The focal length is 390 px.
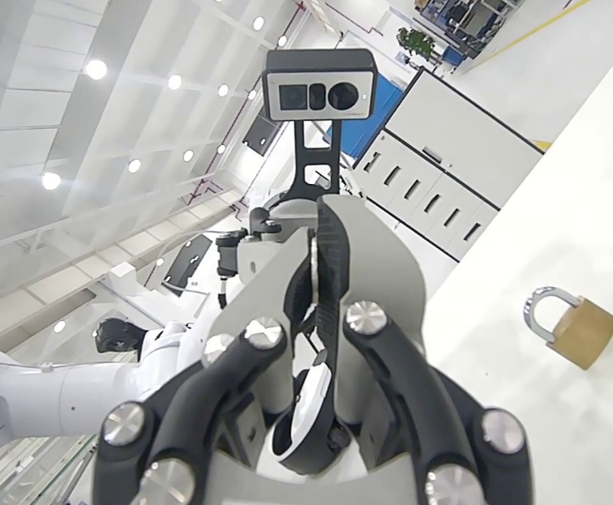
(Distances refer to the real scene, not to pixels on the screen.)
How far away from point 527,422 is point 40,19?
3.960m

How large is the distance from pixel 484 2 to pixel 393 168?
4.621m

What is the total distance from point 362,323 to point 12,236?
16.076ft

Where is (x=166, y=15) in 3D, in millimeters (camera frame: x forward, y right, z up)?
(4036, -1544, 2646)

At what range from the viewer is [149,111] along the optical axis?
185.41 inches

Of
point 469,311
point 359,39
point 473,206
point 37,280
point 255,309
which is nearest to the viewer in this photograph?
point 255,309

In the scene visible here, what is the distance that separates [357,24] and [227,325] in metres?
7.037

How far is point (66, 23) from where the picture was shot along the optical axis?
301.8cm

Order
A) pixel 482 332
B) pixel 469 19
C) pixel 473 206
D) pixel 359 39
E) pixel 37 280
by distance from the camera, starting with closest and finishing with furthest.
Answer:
1. pixel 482 332
2. pixel 473 206
3. pixel 37 280
4. pixel 469 19
5. pixel 359 39

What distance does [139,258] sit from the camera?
5788 millimetres

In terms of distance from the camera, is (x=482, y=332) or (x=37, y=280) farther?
(x=37, y=280)

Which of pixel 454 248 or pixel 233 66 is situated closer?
pixel 454 248

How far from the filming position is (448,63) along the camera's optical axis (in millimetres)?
5924

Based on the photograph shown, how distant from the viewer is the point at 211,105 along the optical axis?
230.58 inches

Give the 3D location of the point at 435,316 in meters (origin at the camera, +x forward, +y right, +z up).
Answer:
(0.565, 0.188, -0.091)

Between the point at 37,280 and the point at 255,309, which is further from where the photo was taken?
the point at 37,280

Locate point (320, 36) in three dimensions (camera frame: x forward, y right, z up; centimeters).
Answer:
(621.3, 27.3, 361.6)

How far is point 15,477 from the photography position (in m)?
4.075

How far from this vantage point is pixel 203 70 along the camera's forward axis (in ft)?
17.041

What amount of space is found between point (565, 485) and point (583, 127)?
0.407 meters

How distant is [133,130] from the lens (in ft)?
15.301

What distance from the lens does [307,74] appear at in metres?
0.214

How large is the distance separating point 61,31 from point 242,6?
2924 mm
